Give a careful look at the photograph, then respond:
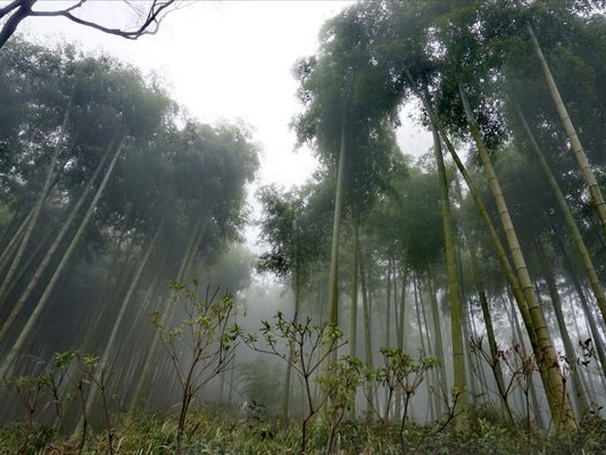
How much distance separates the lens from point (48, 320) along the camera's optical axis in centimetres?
1153

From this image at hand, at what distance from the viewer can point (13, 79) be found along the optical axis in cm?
736

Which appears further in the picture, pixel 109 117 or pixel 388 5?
pixel 109 117

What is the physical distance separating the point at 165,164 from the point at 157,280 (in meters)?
2.92

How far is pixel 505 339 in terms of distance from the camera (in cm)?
2319

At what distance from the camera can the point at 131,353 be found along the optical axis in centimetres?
1134

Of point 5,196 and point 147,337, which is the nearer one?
point 5,196

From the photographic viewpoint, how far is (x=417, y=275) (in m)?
8.55

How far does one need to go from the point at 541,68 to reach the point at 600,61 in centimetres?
196

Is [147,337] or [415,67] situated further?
[147,337]

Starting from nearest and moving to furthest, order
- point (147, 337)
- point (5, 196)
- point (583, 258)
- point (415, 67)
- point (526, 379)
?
point (526, 379) → point (583, 258) → point (415, 67) → point (5, 196) → point (147, 337)

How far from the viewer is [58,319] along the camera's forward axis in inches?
458

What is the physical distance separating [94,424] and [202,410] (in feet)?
8.68

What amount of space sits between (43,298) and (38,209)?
58.5 inches

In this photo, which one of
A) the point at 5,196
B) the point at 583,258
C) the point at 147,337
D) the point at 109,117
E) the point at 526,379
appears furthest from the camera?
the point at 147,337

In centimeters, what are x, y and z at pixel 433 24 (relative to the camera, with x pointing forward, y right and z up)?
(440, 168, 260)

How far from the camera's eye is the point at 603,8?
213 inches

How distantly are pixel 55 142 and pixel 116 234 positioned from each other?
10.9ft

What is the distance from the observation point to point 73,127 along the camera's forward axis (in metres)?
7.38

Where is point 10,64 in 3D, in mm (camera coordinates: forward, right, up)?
(7067, -5593, 3139)

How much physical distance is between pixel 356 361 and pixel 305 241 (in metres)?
5.55

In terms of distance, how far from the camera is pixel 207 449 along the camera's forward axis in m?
2.60

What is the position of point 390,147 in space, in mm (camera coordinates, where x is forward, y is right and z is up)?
(6758, 1720, 1566)
